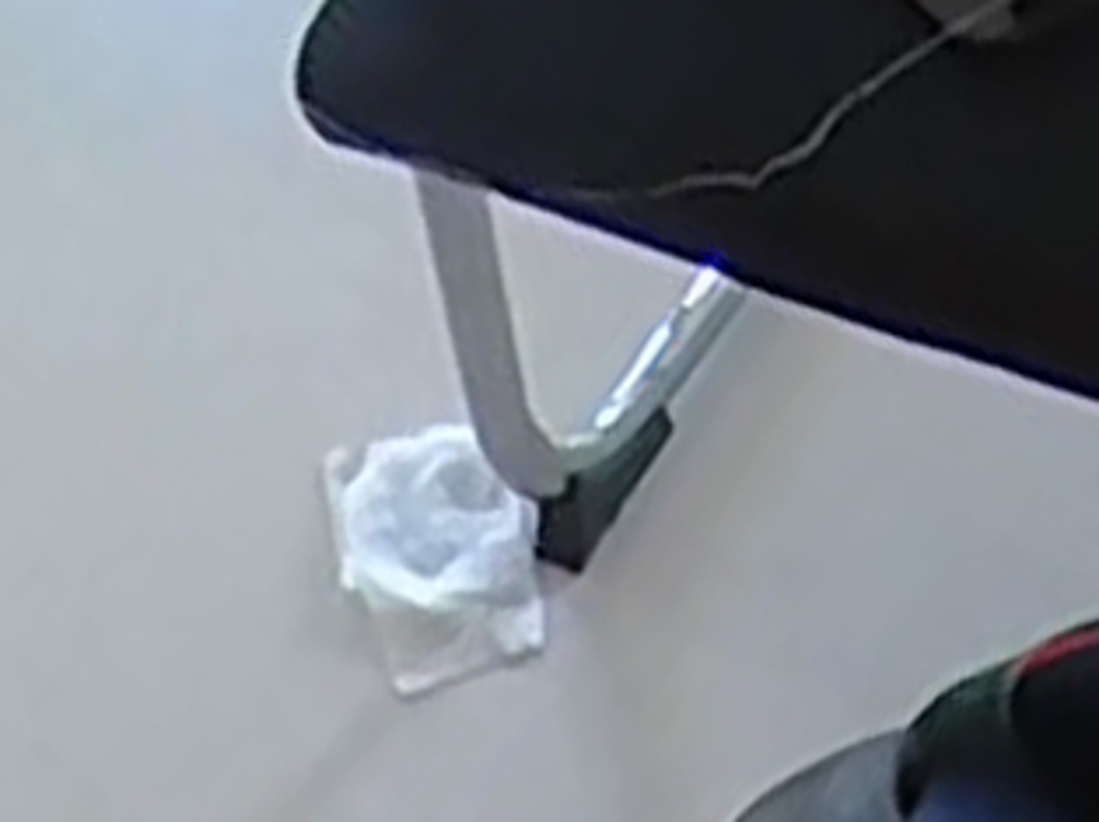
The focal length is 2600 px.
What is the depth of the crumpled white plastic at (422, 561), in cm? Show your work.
Opposite edges: (406, 433), (467, 678)
True size ≈ 12.4 cm
Size in pixels = √((467 − 406)² + (678 − 433)²) = 252 px
Distance from the camera = focal length × true size / size in pixels = 2600 × 12.4 / 252 = 127.9 cm
